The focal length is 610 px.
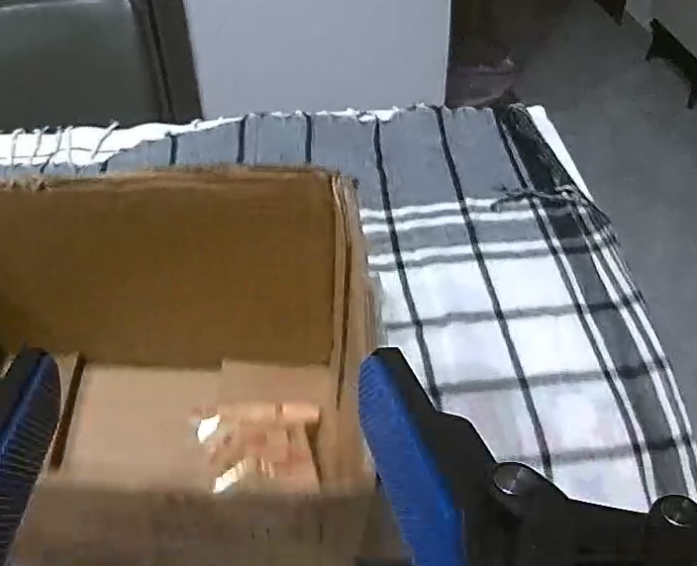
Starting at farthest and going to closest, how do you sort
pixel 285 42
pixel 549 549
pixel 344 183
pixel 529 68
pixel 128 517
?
pixel 529 68, pixel 285 42, pixel 344 183, pixel 128 517, pixel 549 549

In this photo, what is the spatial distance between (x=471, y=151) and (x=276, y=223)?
295 mm

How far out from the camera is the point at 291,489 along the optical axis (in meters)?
0.16

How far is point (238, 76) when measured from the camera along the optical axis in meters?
1.36

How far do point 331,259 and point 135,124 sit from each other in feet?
1.24

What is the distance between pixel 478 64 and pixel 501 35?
2.556ft

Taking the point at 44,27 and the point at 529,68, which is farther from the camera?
the point at 529,68

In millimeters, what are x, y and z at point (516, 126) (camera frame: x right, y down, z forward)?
(162, -140, 548)

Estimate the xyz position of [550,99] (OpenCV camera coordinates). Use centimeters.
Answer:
(70.9, -58.6, 193.3)

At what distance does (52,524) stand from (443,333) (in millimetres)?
266

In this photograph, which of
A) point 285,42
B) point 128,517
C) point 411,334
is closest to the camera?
point 128,517

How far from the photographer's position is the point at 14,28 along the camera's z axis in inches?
21.15

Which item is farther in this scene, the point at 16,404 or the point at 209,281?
the point at 209,281

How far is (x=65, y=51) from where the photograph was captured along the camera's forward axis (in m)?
0.55

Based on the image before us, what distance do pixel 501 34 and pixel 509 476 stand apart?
2.45 m

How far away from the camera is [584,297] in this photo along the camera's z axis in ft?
1.35

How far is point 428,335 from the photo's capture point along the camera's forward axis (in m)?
0.39

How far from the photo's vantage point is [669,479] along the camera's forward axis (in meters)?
0.32

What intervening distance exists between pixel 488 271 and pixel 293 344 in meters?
0.16

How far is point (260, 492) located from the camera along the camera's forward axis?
0.528ft

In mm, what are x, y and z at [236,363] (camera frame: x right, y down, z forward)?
(-65, 48, 356)

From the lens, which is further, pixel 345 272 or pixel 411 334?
pixel 411 334

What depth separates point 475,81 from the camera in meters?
1.60
